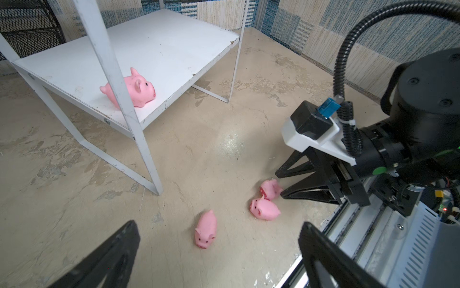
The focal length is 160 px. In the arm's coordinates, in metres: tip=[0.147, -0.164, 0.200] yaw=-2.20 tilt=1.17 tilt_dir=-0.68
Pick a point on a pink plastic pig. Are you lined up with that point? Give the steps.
Pink plastic pig: pixel (205, 230)
Going straight down, the gripper lands at: (205, 264)
Gap right in the picture ≈ -0.003 m
Gap up in the picture ≈ 0.037 m
Picture right, in the arm's axes = (cos(yaw), sin(yaw)) = (cos(-2.20), sin(-2.20)) = (-0.589, -0.808)
Picture up, in the arm's axes = (-sin(yaw), cos(yaw)) = (0.808, -0.589)
Move = gap right · picture right + gap up · picture up = -0.003 · (-0.589, -0.808) + 0.037 · (0.808, -0.589) = (0.032, -0.019) m
Goal = tip + move = (0.147, -0.164) + (0.032, -0.019) = (0.179, -0.183) m
Length of the move = √(0.032² + (-0.019)²) = 0.037 m
Lined up (within 0.02 m)? 0.037 ≥ 0.02, so no
